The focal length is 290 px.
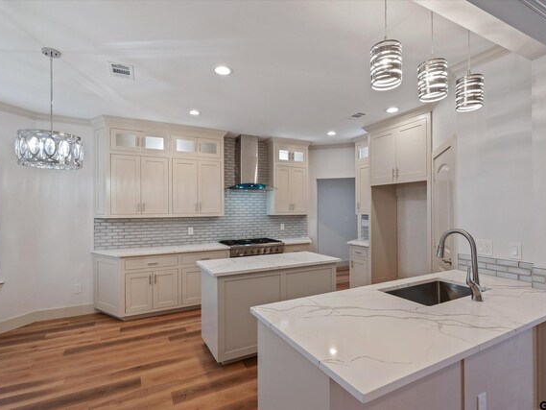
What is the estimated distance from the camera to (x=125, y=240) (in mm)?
4299

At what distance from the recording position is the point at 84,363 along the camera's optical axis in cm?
281

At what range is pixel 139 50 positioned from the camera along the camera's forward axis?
2.29m

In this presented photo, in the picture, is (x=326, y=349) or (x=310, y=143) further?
(x=310, y=143)

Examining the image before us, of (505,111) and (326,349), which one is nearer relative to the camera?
(326,349)

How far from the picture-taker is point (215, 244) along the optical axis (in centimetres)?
471

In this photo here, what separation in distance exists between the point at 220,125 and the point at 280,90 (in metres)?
1.58

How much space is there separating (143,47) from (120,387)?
2729 mm

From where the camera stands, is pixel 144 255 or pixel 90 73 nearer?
pixel 90 73

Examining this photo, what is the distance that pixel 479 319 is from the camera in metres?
1.41

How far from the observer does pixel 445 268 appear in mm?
2881

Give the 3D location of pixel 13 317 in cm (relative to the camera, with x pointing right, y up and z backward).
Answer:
(-317, -137, -362)

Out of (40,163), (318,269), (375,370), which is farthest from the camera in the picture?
(318,269)

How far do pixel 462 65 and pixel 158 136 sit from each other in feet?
12.4

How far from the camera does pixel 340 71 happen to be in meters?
2.62

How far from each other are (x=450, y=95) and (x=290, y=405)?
2965 millimetres

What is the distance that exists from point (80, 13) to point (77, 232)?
10.2 ft

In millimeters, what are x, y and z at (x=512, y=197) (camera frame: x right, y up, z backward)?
(1752, 56, -2091)

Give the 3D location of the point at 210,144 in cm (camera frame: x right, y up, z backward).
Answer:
(-99, 96, -465)

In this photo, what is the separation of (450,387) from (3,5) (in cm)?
321

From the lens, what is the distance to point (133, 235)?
4.34 meters

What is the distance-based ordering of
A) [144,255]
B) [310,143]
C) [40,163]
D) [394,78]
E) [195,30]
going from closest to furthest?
[394,78]
[195,30]
[40,163]
[144,255]
[310,143]

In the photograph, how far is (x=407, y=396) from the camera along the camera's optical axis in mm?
1106
